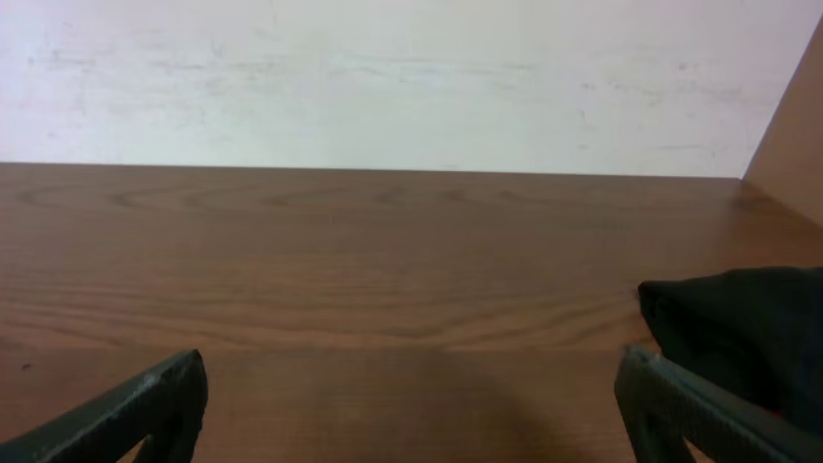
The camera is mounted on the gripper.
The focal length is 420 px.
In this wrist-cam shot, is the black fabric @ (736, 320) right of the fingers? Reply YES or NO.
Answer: YES
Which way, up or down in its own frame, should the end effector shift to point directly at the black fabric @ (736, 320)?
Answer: down
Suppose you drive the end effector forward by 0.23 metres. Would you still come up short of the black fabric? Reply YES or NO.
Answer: NO
